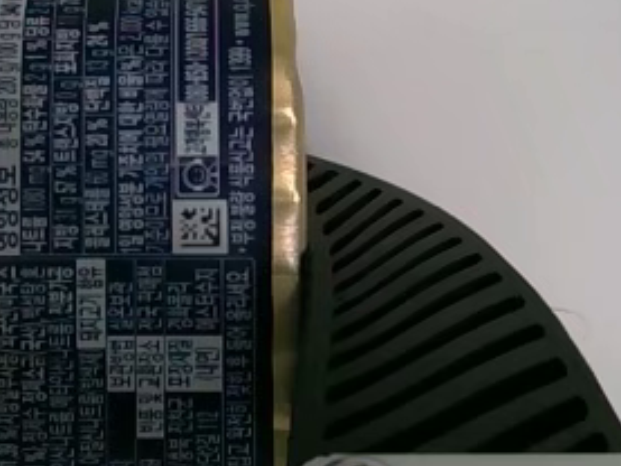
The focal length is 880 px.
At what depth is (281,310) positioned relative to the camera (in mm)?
105

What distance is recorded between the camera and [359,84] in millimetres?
751

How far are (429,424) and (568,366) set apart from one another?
17 millimetres

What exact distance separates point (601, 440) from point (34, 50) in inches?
2.87

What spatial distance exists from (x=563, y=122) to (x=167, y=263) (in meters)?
0.651

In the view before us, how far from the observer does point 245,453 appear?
0.347ft

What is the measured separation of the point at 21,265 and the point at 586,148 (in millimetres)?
683

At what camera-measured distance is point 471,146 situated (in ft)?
2.538

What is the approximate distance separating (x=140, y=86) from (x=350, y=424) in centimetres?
4.6

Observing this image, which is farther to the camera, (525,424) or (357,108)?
(357,108)

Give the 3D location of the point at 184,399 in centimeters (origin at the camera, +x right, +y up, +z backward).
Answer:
(-1.5, -2.0, -10.4)

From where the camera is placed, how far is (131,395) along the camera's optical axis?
0.103 meters

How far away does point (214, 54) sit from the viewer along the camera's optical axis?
0.338 feet

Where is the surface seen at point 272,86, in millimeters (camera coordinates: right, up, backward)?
(-5, 18, -104)

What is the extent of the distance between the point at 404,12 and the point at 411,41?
29mm

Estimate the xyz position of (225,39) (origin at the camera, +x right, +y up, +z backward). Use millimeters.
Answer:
(-10, 23, -103)

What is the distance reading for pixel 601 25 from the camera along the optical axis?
62.5cm

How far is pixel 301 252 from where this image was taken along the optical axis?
0.106 m

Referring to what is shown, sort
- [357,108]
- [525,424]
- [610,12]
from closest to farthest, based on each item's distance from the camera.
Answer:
1. [525,424]
2. [610,12]
3. [357,108]

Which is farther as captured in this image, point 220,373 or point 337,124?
point 337,124

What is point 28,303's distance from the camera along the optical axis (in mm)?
101

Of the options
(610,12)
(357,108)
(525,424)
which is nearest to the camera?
(525,424)

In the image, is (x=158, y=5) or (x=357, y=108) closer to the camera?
(x=158, y=5)
